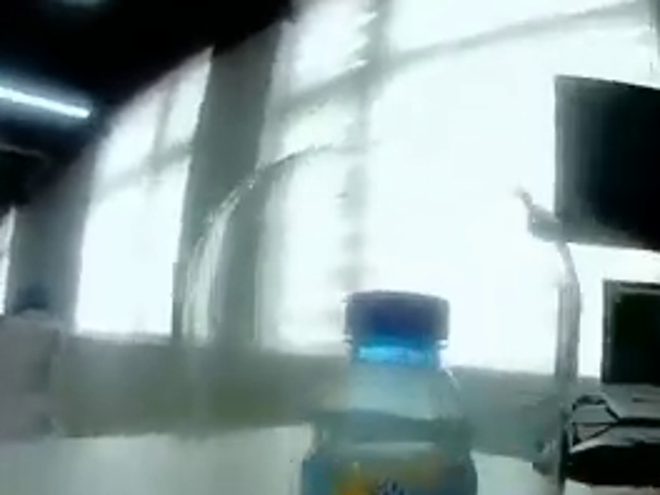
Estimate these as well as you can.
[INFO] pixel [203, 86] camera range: 3.1 meters
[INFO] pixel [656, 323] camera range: 0.9 meters
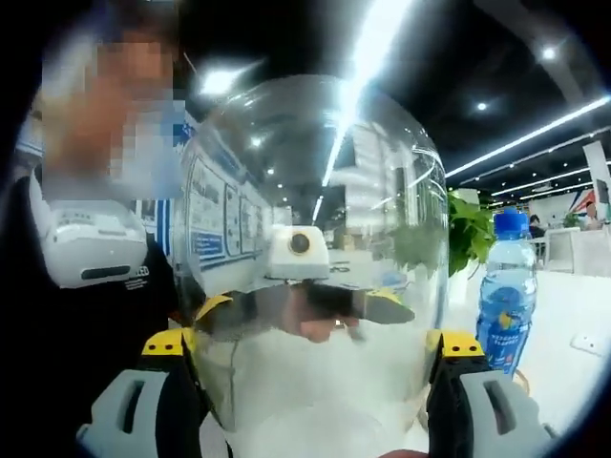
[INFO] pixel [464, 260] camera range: 0.4 meters
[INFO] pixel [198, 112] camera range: 1.9 meters
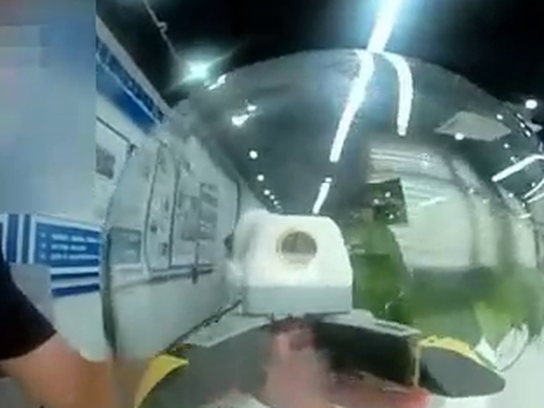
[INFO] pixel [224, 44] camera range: 3.2 meters
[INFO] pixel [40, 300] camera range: 1.3 meters
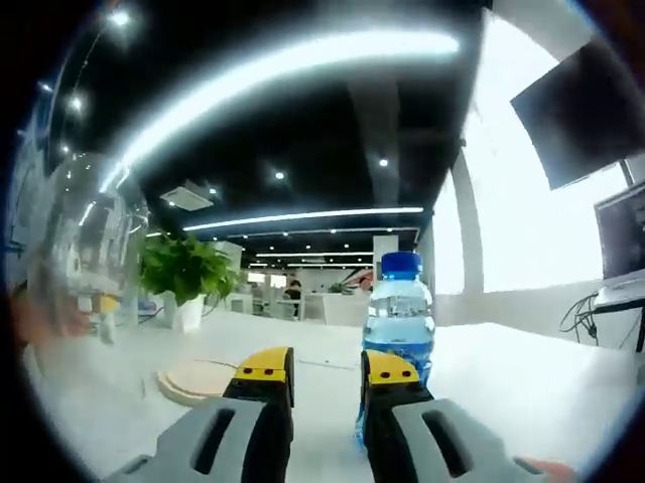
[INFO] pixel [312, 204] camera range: 4.1 meters
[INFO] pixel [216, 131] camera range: 2.2 meters
